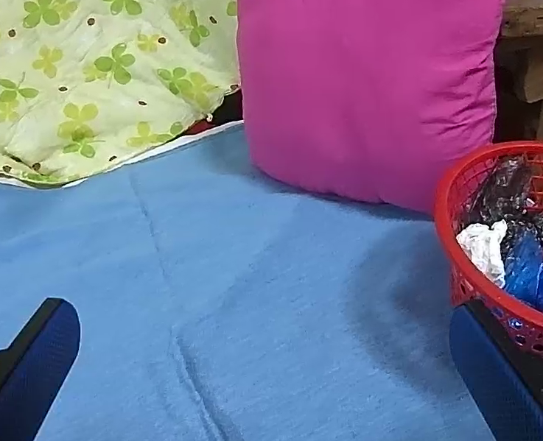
Find the real distance, not the image one, between the spot at pixel (8, 314) and the spot at pixel (359, 31).
Approximately 55.5 centimeters

Find the real distance, not the image one, between the spot at pixel (224, 117) and the spot at pixel (118, 343).
Approximately 66.9 centimeters

Find the real distance, not the image one, between the spot at pixel (132, 33) and the spot at pixel (29, 114).
Approximately 30.6 centimeters

How far into the scene is the spot at pixel (359, 31), counting from the camera?
Approximately 44.8 centimeters

Who's closer to the camera, the spot at pixel (200, 406) or the spot at pixel (132, 33)?
The spot at pixel (200, 406)

